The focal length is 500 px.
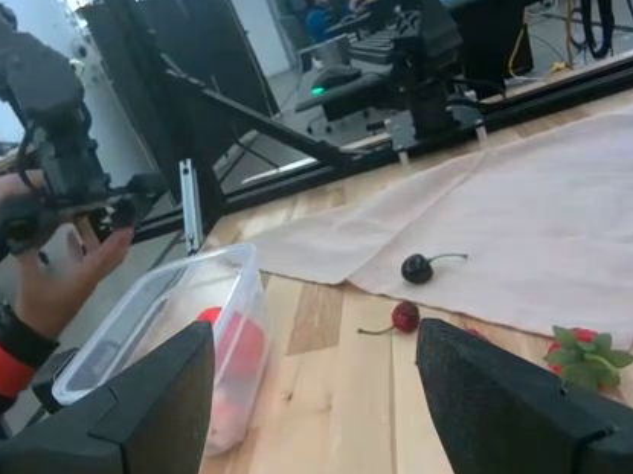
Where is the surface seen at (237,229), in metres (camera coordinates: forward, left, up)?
(0.732, 0.119, 0.011)

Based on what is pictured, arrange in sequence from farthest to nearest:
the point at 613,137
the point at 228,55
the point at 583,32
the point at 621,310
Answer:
the point at 228,55 → the point at 583,32 → the point at 613,137 → the point at 621,310

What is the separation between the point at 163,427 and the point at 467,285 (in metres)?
0.368

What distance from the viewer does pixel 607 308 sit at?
0.337 metres

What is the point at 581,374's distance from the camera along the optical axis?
0.278 metres

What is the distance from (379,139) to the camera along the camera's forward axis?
0.796 m

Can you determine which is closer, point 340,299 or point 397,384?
point 397,384

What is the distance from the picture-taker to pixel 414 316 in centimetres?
38.4

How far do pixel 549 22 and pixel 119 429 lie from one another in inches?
157.27

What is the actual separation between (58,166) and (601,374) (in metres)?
0.381

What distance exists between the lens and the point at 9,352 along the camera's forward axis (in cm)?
38.8

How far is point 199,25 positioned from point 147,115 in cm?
399.7

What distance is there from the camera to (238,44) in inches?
180.87

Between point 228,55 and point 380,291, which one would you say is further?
point 228,55

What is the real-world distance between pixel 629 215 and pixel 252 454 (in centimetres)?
34.8

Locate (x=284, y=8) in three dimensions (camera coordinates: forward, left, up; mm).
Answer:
(4172, 276, 1902)

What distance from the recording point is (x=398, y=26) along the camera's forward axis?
663 mm

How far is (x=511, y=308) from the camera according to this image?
0.367 m

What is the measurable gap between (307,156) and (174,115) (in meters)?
0.227

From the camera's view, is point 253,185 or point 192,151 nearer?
point 192,151

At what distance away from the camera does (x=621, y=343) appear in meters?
0.308

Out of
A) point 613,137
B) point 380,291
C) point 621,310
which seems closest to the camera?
point 621,310

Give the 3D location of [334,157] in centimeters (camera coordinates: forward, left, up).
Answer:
(76.0, -2.6, 11.9)
